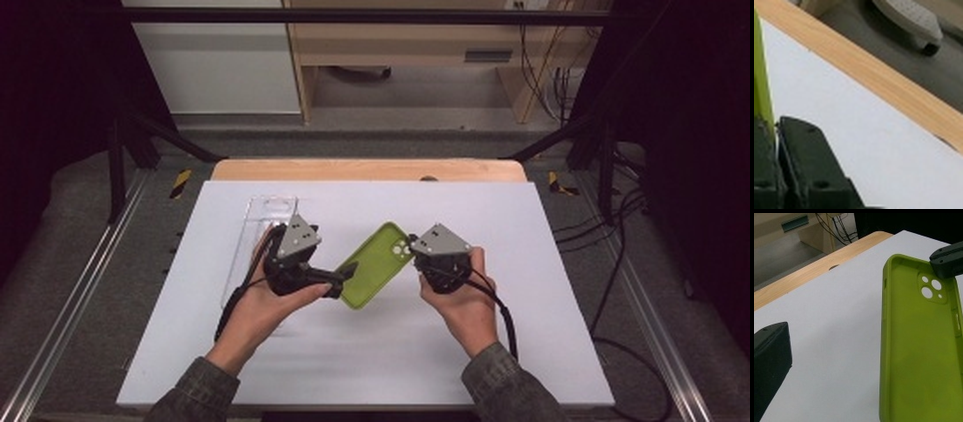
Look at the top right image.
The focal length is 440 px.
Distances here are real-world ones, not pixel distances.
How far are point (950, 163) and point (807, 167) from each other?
32.1 centimetres

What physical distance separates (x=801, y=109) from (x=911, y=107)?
5.97 inches

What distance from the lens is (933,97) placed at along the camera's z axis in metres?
0.496

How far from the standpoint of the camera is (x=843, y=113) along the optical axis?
0.369m

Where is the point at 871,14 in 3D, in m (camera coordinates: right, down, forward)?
(0.045, -0.393, 2.038)

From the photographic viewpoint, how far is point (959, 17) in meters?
1.452

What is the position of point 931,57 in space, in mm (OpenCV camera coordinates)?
(286, -195, 1990)

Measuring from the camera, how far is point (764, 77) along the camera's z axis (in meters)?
0.097

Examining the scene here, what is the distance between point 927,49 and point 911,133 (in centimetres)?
163.4

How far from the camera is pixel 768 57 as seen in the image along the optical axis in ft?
1.238

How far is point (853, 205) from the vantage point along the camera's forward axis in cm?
7.4

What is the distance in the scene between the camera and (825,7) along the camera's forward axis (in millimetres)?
1826

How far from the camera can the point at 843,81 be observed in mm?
402

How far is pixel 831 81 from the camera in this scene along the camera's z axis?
0.394 meters

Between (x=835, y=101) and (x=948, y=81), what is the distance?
1.563 metres

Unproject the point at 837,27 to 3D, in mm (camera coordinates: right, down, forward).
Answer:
(-92, -313, 1830)
